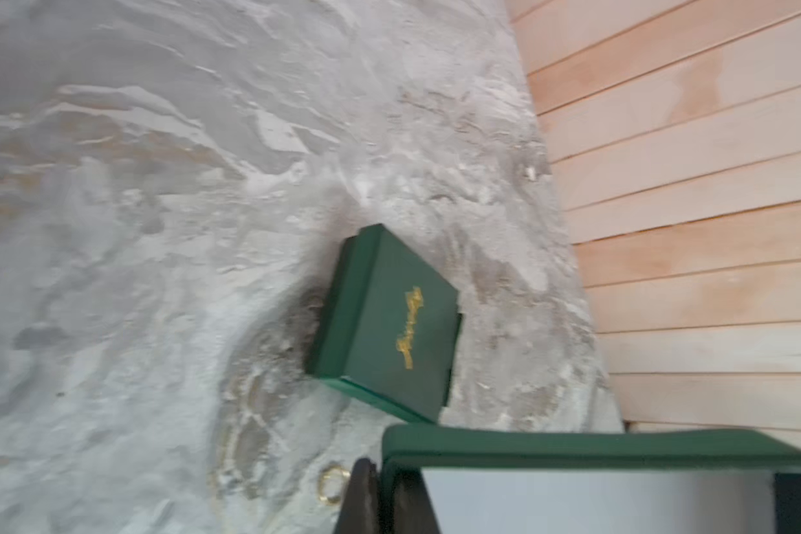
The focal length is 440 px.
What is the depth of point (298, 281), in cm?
24.0
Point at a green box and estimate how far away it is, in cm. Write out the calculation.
Position in the image: (387, 335)
Opposite edges: (370, 404), (415, 254)
Span in the image = sqrt((415 - 370)**2 + (404 - 254)**2) = 157 px
Actual span ~ 8.2 cm
Distance = focal length * actual span / span in the image = 440 * 8.2 / 157 = 23.0 cm
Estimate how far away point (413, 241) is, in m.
0.321
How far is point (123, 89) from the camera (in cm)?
18.8
